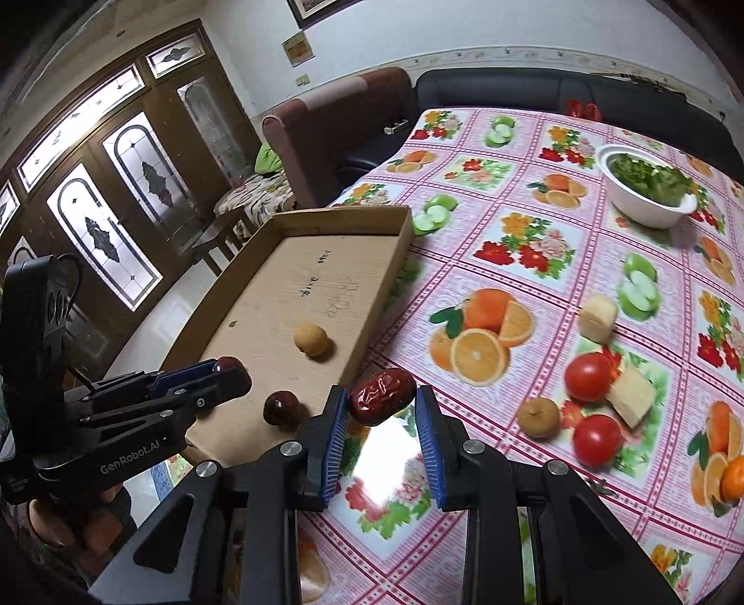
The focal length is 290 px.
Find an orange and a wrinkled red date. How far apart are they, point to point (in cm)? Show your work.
Orange: at (479, 358), depth ≈ 20.2 cm
Wrinkled red date: at (388, 391), depth ≈ 11.8 cm
Difference across the image ≈ 7.0 cm
Depth difference = 20.2 - 11.8 = 8.4 cm
Distance = sqrt(difference across the image^2 + depth difference^2) = sqrt(7.0^2 + 8.4^2) = 10.9 cm
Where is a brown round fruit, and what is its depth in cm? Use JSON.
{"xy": [538, 417], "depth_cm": 14.2}
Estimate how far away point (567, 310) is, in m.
0.20
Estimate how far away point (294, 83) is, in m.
1.84
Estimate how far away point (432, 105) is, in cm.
122.4
